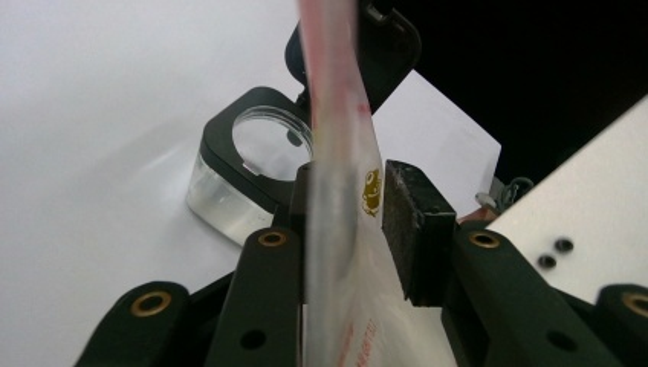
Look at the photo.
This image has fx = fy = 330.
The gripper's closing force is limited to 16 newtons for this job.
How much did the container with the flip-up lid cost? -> The photo doesn't show what the container cost, so I can't tell.
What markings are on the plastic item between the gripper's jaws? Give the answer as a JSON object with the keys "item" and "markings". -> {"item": "plastic bag or packet", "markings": ["small gold-coloured printed figure", "red printed lettering"]}
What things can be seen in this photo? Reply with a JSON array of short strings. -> ["black gripper", "plastic bag or packet", "clear container with a black lid", "white surface"]
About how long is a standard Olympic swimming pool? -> An Olympic swimming pool is 50 metres long.
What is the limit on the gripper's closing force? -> The closing force is limited to 16 newtons.
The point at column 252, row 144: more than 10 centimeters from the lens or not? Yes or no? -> yes
